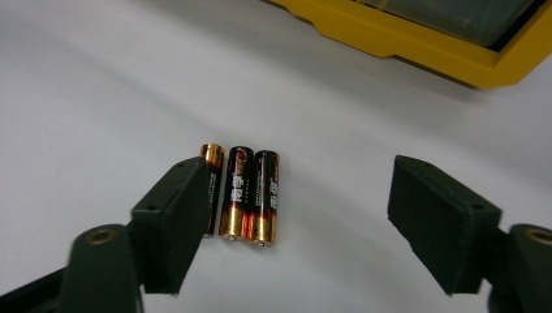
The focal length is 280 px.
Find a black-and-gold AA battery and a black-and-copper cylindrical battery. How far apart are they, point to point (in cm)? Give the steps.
Black-and-gold AA battery: pixel (261, 224), depth: about 13.8 cm
Black-and-copper cylindrical battery: pixel (240, 172), depth: about 14.9 cm
Offset across the image: about 2.7 cm
Depth offset = 14.9 - 13.8 = 1.1 cm
Total distance = sqrt(offset across the image^2 + depth offset^2) = sqrt(2.7^2 + 1.1^2) = 2.9 cm
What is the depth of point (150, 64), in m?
0.200
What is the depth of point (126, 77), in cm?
19.6
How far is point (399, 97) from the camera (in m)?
0.183
